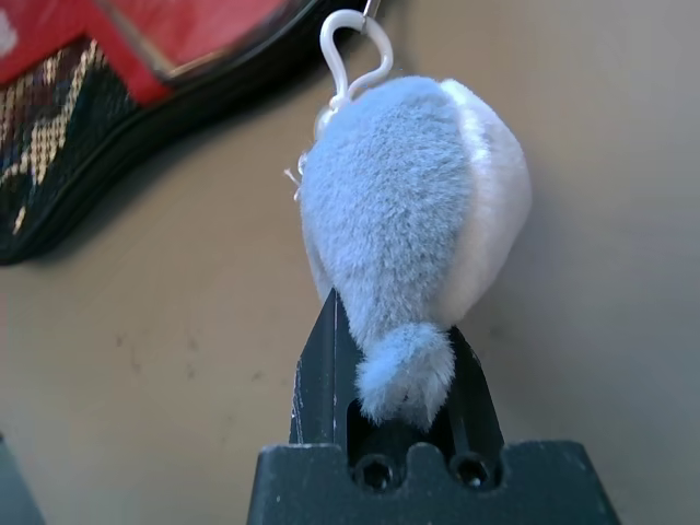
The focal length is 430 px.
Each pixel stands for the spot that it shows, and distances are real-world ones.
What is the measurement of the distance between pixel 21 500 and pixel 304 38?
0.247 m

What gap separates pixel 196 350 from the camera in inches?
7.48

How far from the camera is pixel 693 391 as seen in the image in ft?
0.488

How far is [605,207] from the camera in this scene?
0.159 meters

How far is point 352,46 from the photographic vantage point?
0.176m

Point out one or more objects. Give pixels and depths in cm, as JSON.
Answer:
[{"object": "white plastic clip", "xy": [384, 49], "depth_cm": 16.5}]

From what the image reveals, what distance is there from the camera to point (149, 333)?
19.6 centimetres

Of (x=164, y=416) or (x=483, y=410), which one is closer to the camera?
(x=483, y=410)

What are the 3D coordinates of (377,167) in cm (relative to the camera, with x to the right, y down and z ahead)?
(0.7, -1.9, 8.8)

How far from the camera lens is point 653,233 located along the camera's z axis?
154 millimetres

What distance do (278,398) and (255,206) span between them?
0.272 ft

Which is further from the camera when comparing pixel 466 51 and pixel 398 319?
pixel 466 51

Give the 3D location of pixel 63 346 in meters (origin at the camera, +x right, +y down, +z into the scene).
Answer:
(-0.135, 0.041, 0.205)

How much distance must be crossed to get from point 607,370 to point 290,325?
4.80 inches

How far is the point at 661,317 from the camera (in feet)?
0.499

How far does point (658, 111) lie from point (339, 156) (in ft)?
0.450

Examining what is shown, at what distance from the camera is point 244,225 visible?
18.9 cm
